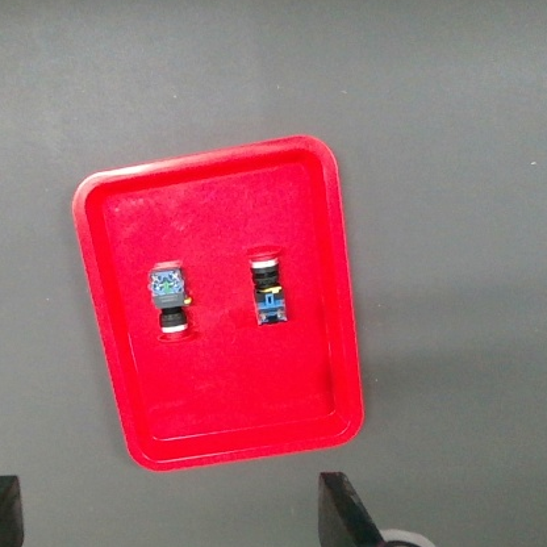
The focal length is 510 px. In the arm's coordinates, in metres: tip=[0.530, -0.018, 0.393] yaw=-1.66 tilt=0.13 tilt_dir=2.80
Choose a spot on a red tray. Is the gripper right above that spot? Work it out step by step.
Red tray: at (239, 388)
Spot straight below the gripper: (205, 294)
Offset right in the picture ~ 0.037 m
Offset up in the picture ~ -0.110 m
Picture right, in the arm's axes = (cos(yaw), sin(yaw)) = (cos(-1.66), sin(-1.66)) = (-0.089, -0.996)
Picture up, in the arm's axes = (-sin(yaw), cos(yaw)) = (0.996, -0.089)
Move = offset right * picture right + offset up * picture up = 0.037 * (-0.089, -0.996) + (-0.110) * (0.996, -0.089) = (-0.113, -0.027) m
New position = tip + move = (0.530, -0.018) + (-0.113, -0.027) = (0.417, -0.045) m
Distance to move = sqrt((-0.113)**2 + (-0.027)**2) = 0.116 m
Lined up (within 0.02 m)? 0.116 >= 0.02, so no
